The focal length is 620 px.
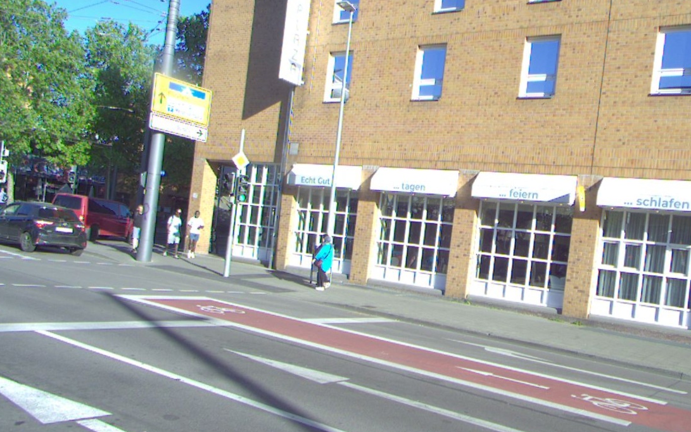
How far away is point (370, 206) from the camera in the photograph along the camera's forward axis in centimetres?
2147

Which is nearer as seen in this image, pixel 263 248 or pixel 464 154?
pixel 464 154

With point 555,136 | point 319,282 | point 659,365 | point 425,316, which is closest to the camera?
point 659,365

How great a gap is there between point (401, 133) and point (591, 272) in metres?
7.80

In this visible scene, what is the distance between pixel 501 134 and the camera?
18.5m

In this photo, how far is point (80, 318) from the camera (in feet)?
31.5

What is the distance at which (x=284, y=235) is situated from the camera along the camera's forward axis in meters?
23.9

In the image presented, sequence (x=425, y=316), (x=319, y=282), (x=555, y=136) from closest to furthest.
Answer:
(x=425, y=316)
(x=555, y=136)
(x=319, y=282)

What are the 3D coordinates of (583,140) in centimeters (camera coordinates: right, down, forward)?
(663, -205, 1688)

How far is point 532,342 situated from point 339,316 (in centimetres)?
430

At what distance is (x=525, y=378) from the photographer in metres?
8.66

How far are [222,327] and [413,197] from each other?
462 inches

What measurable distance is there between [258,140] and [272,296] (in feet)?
33.2

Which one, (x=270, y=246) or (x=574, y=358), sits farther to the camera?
(x=270, y=246)

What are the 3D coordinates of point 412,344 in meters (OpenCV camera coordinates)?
(1.20, 2.19, 10.95)

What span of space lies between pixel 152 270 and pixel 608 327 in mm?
13637

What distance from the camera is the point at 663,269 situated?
15.4 metres

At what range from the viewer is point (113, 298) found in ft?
40.7

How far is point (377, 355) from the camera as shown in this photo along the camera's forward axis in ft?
30.6

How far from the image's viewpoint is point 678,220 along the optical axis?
15.4 meters

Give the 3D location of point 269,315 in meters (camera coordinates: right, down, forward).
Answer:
(-1.47, 1.90, 12.66)

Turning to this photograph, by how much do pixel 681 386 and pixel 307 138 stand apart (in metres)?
16.6

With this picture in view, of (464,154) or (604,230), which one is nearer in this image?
(604,230)
